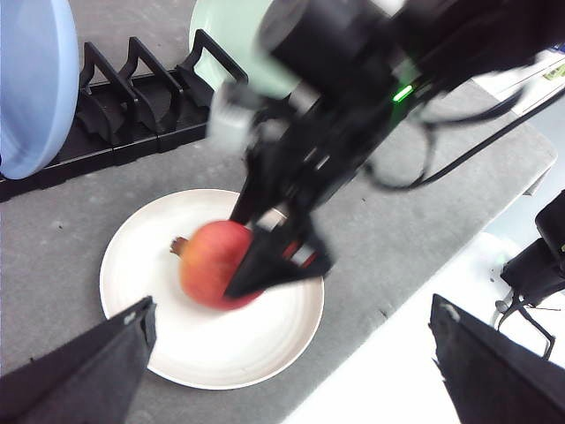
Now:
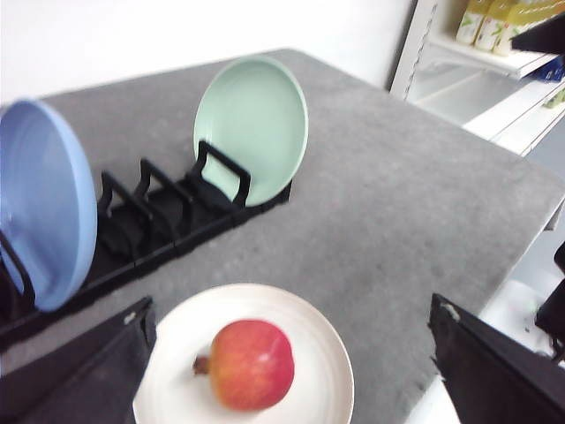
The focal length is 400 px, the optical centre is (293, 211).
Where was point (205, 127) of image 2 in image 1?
[203, 19]
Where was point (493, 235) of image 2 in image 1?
[478, 188]
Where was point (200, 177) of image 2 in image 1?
[192, 71]
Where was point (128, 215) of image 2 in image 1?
[110, 96]
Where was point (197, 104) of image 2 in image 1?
out of view
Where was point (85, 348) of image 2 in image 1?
on the gripper
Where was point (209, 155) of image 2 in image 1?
[205, 50]
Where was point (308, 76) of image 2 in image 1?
out of view
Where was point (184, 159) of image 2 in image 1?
[176, 49]
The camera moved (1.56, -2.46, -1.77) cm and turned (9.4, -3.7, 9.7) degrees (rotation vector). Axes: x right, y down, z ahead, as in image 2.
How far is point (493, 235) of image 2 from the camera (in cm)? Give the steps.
In image 1: (478, 188)
Lens distortion: small
With the camera's turn undone = (478, 188) rotated by (-9.4, 3.7, -9.7) degrees = (509, 220)
Parallax in x = 509 - 493 = 16 px
Pixels from centre = 509 - 293 = 216 px
Depth = (focal length * move right - pixels from centre * move ahead) / parallax = (400 * 1.56 - 216 * (-1.77)) / 16 = (624 - (-382.32)) / 16 = 1006.32 / 16 = 62.9 cm
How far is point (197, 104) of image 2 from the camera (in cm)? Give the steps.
In image 1: out of view, so can't triangulate
Estimated depth: about 81.6 cm
